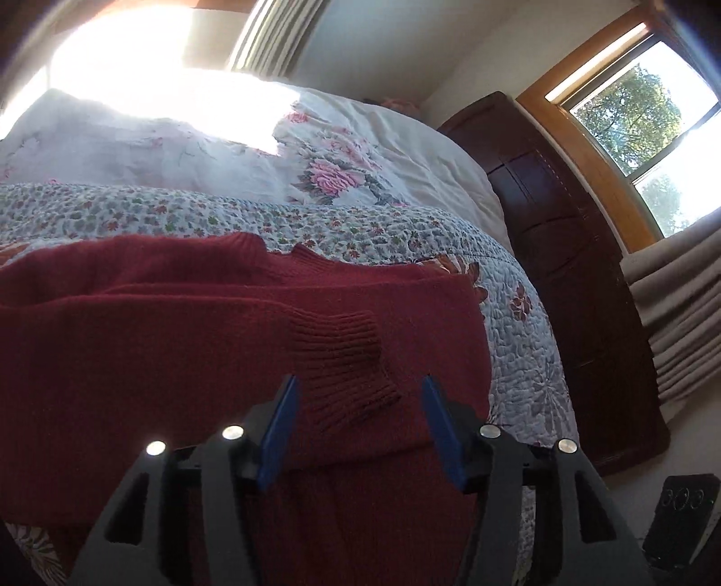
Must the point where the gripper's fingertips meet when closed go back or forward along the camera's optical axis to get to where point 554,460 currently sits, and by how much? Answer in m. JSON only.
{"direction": "back", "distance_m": 0.077}

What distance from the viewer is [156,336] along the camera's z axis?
11.9 centimetres

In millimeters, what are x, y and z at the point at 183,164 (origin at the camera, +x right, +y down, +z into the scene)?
(-354, -283, 415)

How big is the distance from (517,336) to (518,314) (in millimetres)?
39

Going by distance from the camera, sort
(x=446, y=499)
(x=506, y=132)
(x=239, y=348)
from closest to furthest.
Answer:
(x=239, y=348) → (x=446, y=499) → (x=506, y=132)

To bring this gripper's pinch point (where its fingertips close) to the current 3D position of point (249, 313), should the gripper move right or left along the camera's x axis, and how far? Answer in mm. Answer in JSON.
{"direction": "left", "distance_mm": 64}

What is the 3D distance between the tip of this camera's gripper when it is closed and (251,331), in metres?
0.07

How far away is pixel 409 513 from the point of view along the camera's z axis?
144mm

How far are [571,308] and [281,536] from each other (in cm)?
107.8

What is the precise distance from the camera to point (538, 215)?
2.988 feet

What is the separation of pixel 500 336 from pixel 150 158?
76.0cm

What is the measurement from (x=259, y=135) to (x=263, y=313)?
2.072 ft

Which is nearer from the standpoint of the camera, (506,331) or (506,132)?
(506,331)

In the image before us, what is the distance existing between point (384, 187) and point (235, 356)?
2.055ft

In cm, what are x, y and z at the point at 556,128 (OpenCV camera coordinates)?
(93.0, -84.2, 84.9)

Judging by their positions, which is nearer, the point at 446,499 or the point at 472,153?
the point at 446,499

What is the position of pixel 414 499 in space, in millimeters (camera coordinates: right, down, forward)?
(36, 129, 149)

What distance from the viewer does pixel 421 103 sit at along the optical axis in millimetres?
1577

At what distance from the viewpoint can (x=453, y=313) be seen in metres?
0.26

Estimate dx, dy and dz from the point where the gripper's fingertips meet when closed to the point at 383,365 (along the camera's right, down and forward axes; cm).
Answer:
(1.6, 0.5, 5.2)

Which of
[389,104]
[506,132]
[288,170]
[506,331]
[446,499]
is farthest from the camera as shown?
[389,104]

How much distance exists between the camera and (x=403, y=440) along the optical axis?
16.2 cm

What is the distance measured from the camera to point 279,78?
1127 mm

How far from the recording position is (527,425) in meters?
0.39

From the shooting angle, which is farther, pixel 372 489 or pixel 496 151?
pixel 496 151

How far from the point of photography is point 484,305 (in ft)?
1.30

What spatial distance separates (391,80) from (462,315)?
72.86 inches
